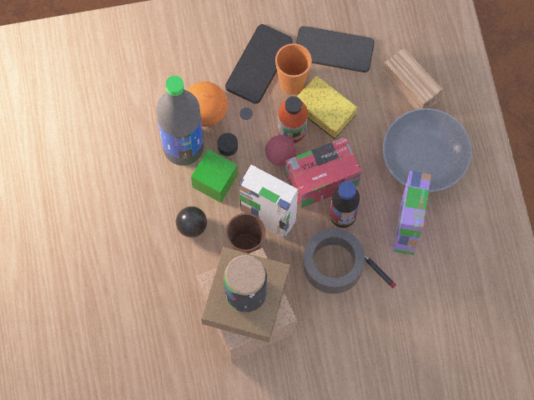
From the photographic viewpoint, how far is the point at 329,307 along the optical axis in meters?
2.751

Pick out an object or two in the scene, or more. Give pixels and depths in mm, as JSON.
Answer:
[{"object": "cap", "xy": [227, 144], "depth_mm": 2823}, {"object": "ball", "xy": [191, 222], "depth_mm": 2742}]

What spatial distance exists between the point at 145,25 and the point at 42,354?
0.660 metres

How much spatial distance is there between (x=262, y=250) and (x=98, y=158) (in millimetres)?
378

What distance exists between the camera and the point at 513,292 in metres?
2.761

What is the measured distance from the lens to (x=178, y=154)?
2.779m

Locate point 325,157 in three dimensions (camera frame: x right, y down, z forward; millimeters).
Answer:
(105, -77, 2759)

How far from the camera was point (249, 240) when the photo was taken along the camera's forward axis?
9.140 ft

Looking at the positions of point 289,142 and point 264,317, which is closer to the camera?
point 264,317

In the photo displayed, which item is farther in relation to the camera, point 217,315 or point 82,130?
point 82,130

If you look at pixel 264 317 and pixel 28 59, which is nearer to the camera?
pixel 264 317

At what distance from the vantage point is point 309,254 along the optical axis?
8.964 ft

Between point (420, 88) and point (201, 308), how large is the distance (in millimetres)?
569

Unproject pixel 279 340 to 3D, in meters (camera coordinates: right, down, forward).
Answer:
(0.021, 0.249, 2.731)

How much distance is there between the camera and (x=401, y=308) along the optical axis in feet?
9.027

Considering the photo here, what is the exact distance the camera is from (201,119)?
2.804 meters

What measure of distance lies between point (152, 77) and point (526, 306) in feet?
2.664

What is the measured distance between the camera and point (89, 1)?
3807 mm
